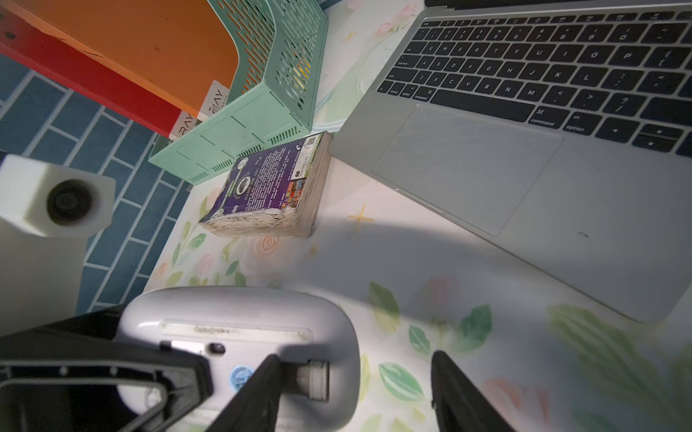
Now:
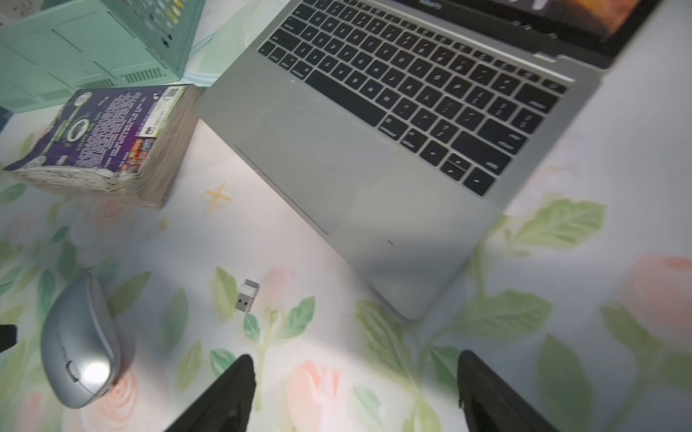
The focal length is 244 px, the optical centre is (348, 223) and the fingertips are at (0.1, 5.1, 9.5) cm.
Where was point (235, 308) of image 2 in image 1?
[396, 321]
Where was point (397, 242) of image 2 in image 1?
[592, 234]
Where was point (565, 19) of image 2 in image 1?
out of view
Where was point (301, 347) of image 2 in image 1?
[485, 361]
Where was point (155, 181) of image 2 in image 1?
[307, 213]
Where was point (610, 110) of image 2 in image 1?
out of view
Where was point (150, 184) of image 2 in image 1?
[304, 215]
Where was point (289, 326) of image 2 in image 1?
[465, 338]
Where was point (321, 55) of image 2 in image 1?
[442, 76]
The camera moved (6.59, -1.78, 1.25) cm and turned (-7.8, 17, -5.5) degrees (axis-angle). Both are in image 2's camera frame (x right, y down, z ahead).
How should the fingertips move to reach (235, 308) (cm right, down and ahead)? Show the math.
Match in image 1: (396, 321)
Lens distortion: small
Without the rotation = (396, 321) rotated by (7.8, -17, 5.5) degrees = (315, 284)
Shift in x = 315 − 235 = 80 px
Pixels from centre = 315 − 348 = -33 px
Depth = (focal length × move right − pixels from centre × move ahead) / shift = (244 × 6.59 − (-33) × 1.25) / 80 = (1607.96 − (-41.25)) / 80 = 1649.21 / 80 = 20.6 cm
Right of the camera ≈ -9.6 cm
Down from the camera ≈ 6.8 cm
Offset = (right, down, depth) − fingertips = (-9.6, 6.8, 20.6) − (0.1, 5.1, 9.5) = (-9.7, 1.7, 11.1) cm
Between the fingers? no
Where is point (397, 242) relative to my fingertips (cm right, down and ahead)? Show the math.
Match in image 1: (592, 234)
Lens distortion: small
Without the rotation = (592, 234) rotated by (7.8, -17, 5.5) degrees = (477, 217)
Shift in x = 477 − 397 = 80 px
Pixels from centre = 477 − 348 = 129 px
Depth = (focal length × move right − pixels from centre × move ahead) / shift = (244 × 6.59 − 129 × 1.25) / 80 = (1607.96 − 161.25) / 80 = 1446.71 / 80 = 18.1 cm
Right of the camera = (x − centre x) × depth / focal length = (397 − 348) × 18.1 / 244 = 3.6 cm
Down from the camera = (y − centre y) × depth / focal length = (242 − 223) × 18.1 / 244 = 1.4 cm
Offset = (right, down, depth) − fingertips = (3.6, 1.4, 18.1) − (0.1, 5.1, 9.5) = (3.5, -3.7, 8.6) cm
Between the fingers? no
